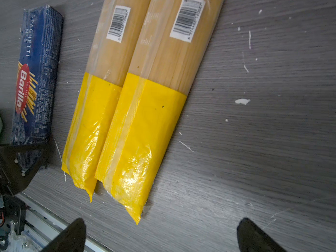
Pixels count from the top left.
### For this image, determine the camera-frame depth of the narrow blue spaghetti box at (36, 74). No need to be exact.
About 0.28 m.

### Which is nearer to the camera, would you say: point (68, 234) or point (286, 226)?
Looks like point (68, 234).

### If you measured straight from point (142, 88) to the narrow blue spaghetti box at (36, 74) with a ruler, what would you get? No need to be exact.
Best guess: 0.22 m.

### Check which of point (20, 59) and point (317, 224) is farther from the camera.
Point (20, 59), I'd say.

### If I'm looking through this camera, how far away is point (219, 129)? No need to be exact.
Somewhere near 0.17 m.

